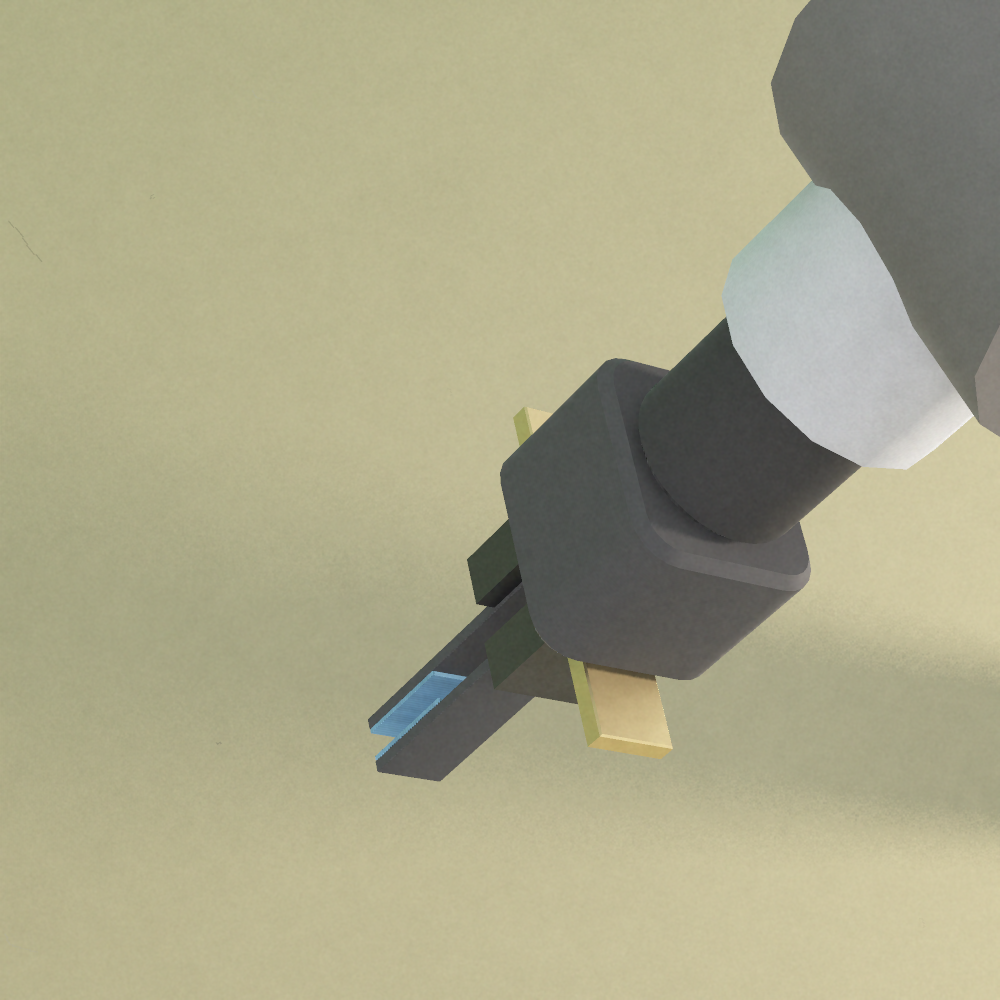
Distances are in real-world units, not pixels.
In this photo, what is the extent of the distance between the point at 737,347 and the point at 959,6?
9.2cm

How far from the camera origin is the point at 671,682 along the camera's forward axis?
46.14 inches

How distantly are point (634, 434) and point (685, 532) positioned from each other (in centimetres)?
2.7

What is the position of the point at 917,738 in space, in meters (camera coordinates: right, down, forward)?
(0.159, 0.091, 1.158)

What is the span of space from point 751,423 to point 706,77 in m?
0.71

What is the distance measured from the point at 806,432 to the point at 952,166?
0.08 meters

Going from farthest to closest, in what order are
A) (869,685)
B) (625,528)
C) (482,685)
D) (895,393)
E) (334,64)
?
(334,64) → (869,685) → (482,685) → (625,528) → (895,393)

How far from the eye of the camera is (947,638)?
46.64 inches

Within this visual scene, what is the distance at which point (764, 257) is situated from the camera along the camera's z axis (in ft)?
2.17

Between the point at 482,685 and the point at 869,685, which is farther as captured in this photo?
the point at 869,685

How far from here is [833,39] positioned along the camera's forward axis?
632mm

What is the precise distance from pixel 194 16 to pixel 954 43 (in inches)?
31.93

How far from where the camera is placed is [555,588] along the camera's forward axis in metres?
0.71

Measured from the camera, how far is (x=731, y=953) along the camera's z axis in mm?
1104

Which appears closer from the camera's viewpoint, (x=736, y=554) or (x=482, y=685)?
(x=736, y=554)

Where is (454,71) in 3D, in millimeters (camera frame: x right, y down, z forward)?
(-20, -192, 1361)

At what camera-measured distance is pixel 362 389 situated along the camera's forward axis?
1.25 meters

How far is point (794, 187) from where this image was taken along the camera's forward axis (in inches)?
52.02

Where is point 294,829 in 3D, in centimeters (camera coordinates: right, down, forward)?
(-7.7, 12.3, 113.3)

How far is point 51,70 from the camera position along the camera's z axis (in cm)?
136.0

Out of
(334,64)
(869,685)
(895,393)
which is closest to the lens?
(895,393)

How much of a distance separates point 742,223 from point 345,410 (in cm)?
19.7

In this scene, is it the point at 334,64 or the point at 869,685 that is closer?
the point at 869,685
